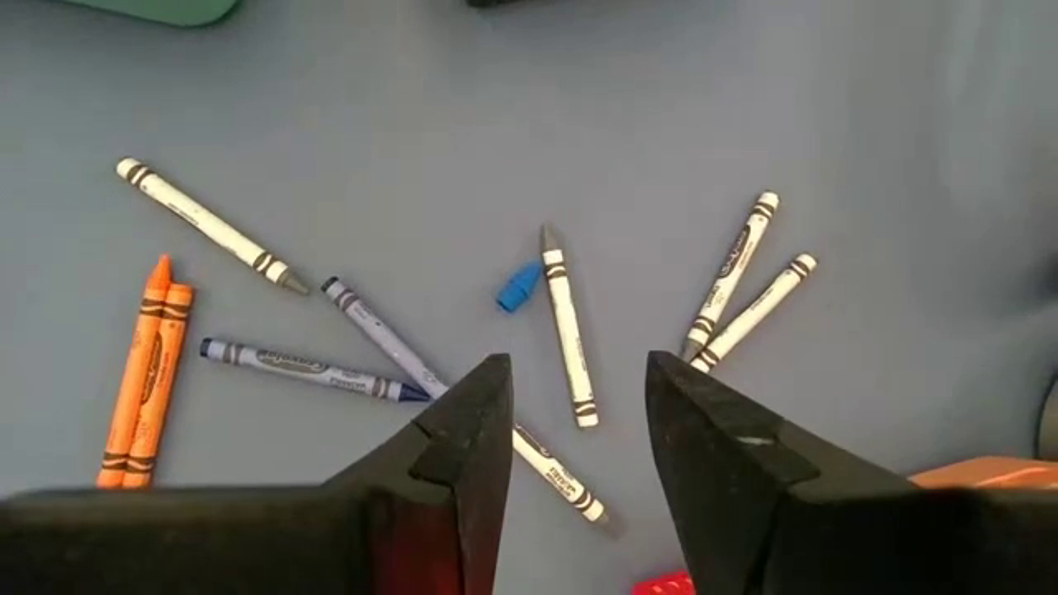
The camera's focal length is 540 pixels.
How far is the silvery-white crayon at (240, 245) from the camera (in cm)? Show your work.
Physical size ≈ 9.0 cm
Endpoints: (121, 162), (308, 293)
Apparent size = √((308 − 121)² + (293 − 162)²) = 228 px
Distance = focal length × physical size ÷ apparent size = 540 × 9.0 ÷ 228 = 21.3 cm
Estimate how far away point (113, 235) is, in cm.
21.8
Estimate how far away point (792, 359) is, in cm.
25.0
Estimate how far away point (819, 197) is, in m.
0.26
